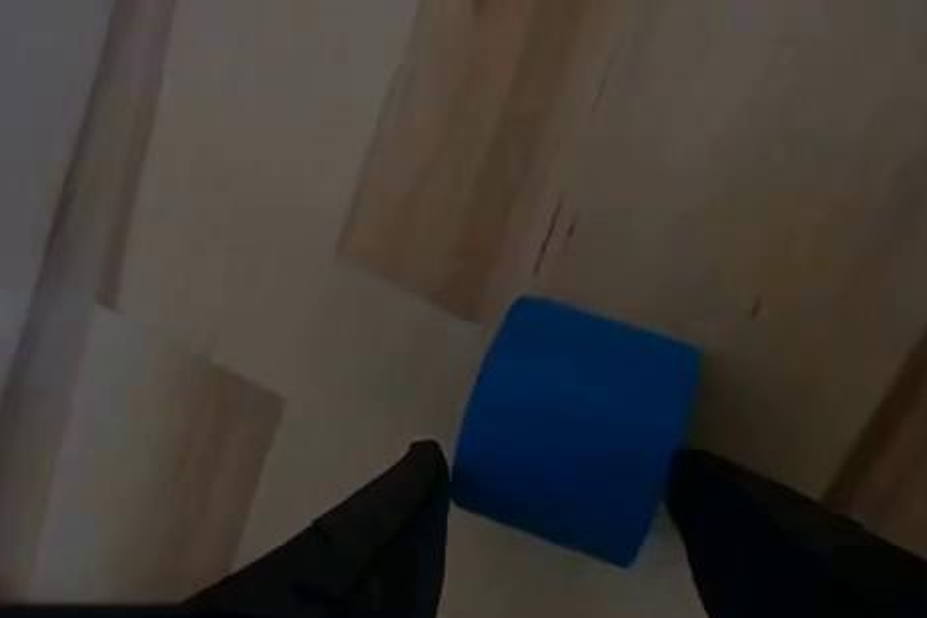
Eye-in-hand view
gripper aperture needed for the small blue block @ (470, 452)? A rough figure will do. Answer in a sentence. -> A grasp on the small blue block @ (470, 452) requires a jaw opening of about 28 mm.
